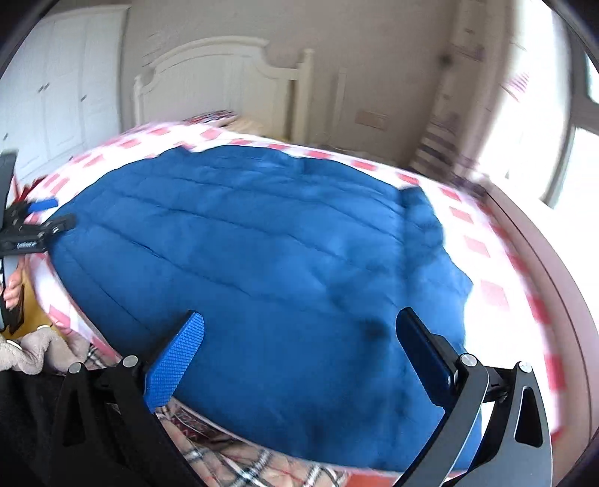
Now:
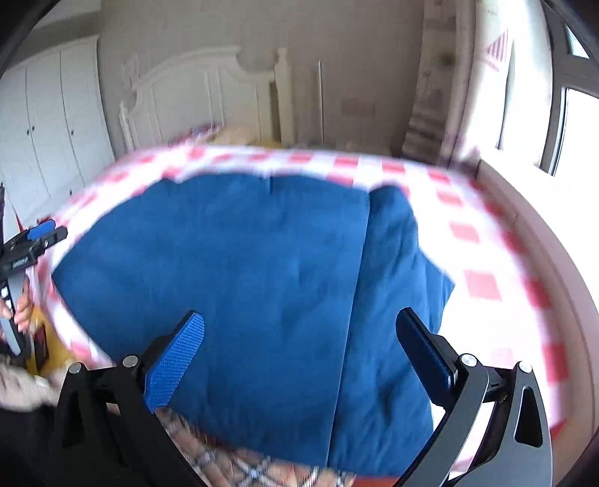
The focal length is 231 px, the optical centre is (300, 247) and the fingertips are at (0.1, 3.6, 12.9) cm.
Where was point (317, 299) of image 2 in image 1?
[357, 284]
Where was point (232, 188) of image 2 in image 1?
[262, 162]
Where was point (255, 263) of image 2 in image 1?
[288, 243]
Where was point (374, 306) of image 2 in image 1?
[417, 294]
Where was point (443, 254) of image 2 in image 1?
[459, 262]
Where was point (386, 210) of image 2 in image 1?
[416, 209]
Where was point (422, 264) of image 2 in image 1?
[451, 264]
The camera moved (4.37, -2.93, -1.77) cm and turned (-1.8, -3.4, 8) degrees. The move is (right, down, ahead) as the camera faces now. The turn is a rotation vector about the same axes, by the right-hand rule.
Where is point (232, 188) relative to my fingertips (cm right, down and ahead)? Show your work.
In image 1: (262, 162)
Lens distortion: small
Corrected for the turn = (262, 162) rotated by (1.8, 3.4, -8) degrees = (264, 160)
Parallax in x = 264 - 232 = 32 px
Pixels from centre = 264 - 300 = -36 px
Depth = (focal length · move right - pixels from centre · move ahead) / parallax = (231 · 4.37 - (-36) · (-1.77)) / 32 = (1009.47 - 63.72) / 32 = 945.75 / 32 = 29.6 cm
Right of the camera ≈ -9.2 cm
Down from the camera ≈ -8.0 cm
From the fingertips = (right, down, depth) - fingertips = (-9.2, -8.0, 29.6) - (0.1, 3.6, 12.9) = (-9.3, -11.6, 16.7) cm
Between the fingers? no
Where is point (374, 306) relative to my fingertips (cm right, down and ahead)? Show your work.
In image 1: (417, 294)
Lens distortion: too large to triangulate
Depth by eye ≈ 17.1 cm
Right of the camera ≈ 5.8 cm
Down from the camera ≈ 4.7 cm
From the fingertips = (right, down, depth) - fingertips = (5.8, 4.7, 17.1) - (0.1, 3.6, 12.9) = (5.7, 1.1, 4.2) cm
Between the fingers? no
